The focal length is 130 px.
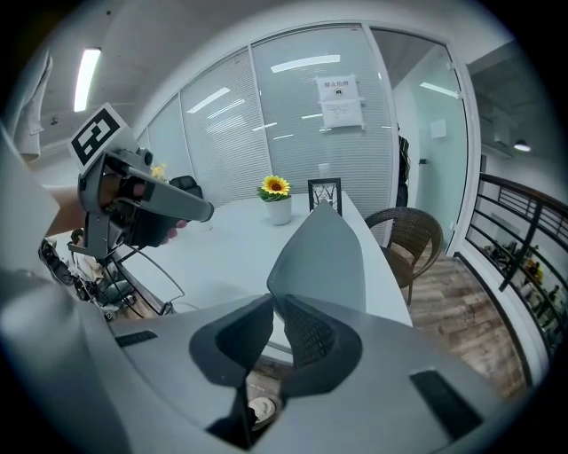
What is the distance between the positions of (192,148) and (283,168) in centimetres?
123.1

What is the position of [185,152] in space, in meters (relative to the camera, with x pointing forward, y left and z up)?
(1.400, 1.272, 1.004)

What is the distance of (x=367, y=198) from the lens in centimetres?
106.5

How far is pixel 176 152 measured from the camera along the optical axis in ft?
4.715

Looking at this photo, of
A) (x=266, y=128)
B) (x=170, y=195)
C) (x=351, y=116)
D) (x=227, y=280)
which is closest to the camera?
(x=170, y=195)

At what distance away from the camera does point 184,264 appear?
353 millimetres

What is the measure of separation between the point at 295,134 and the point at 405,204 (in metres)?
1.290

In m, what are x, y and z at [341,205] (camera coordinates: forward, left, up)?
(0.429, -0.203, 0.080)

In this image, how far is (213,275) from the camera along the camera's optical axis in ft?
0.975

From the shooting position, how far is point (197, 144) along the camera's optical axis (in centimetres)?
130.1

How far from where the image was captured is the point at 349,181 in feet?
3.462

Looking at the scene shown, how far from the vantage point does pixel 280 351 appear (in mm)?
142

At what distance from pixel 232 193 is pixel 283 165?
66.6cm

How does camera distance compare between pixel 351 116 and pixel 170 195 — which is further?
pixel 351 116

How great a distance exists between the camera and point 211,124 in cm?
114.3

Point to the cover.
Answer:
(324,253)

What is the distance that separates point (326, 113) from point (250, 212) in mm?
994

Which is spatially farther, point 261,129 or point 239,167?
point 239,167
